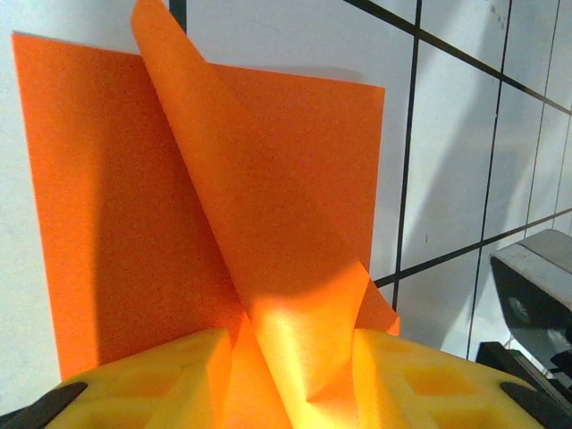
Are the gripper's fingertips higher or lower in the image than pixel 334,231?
Lower

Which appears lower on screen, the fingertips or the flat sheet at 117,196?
The fingertips

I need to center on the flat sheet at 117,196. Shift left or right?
Left

